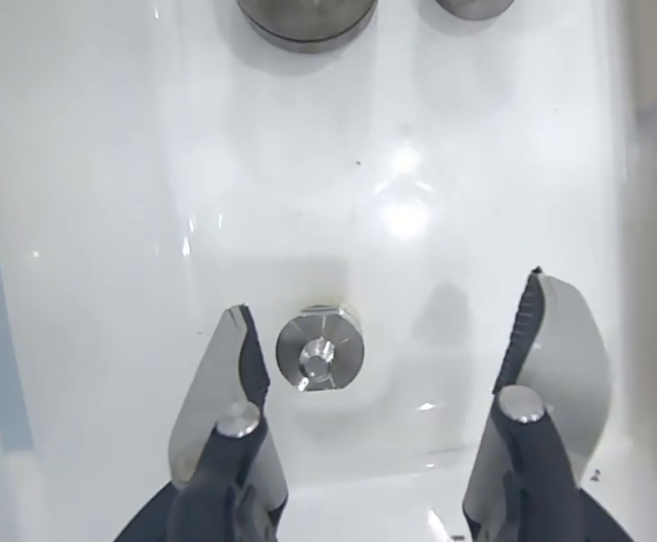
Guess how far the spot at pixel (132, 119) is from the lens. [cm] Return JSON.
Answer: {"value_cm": 17.1}
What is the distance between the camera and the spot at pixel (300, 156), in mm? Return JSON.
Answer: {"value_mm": 170}
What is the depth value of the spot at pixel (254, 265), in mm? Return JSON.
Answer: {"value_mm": 173}
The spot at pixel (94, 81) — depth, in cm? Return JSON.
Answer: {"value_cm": 17.1}
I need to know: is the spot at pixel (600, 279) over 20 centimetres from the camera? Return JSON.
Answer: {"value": false}
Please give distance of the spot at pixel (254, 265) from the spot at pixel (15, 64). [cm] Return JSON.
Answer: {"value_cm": 10.7}
